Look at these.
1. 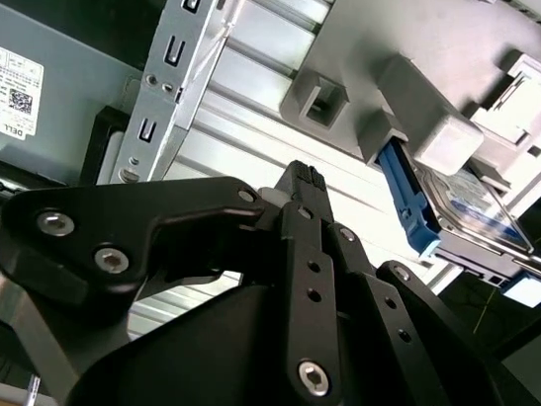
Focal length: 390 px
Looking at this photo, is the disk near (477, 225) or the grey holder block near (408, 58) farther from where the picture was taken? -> the grey holder block
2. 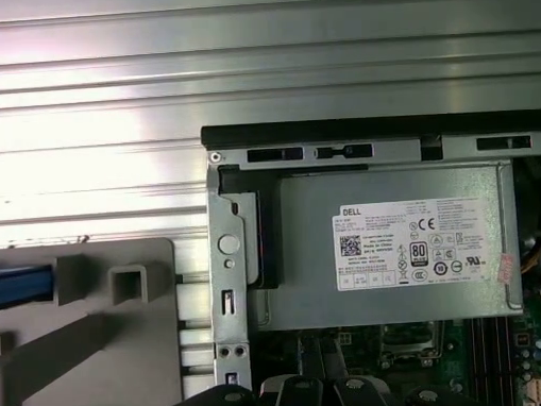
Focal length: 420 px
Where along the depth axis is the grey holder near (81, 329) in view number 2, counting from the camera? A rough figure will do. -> around 33 cm
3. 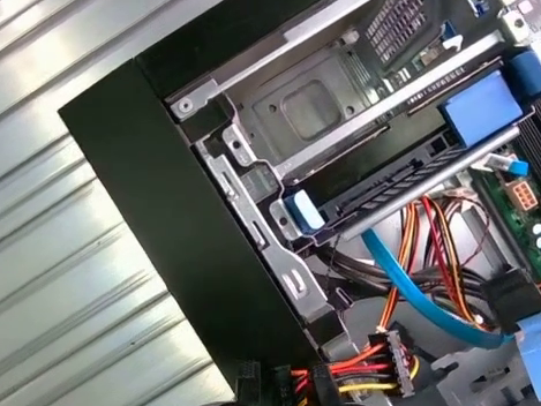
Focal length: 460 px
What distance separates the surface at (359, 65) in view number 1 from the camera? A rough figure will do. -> around 32 cm
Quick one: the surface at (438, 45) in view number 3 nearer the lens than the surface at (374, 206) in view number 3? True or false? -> false
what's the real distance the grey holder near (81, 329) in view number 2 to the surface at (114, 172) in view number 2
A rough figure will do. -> around 13 cm
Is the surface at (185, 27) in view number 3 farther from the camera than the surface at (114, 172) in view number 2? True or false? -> false
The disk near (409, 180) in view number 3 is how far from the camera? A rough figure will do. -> around 19 cm
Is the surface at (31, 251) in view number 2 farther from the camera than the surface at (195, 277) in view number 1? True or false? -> true
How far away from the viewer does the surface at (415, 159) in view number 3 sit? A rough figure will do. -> around 19 cm
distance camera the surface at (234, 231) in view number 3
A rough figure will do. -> around 17 cm
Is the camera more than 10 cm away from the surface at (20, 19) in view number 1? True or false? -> true
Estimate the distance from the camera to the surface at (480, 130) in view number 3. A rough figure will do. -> around 19 cm
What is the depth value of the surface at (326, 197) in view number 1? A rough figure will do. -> around 15 cm
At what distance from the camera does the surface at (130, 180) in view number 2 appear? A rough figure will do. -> around 38 cm
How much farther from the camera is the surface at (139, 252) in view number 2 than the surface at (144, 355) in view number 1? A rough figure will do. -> 31 cm
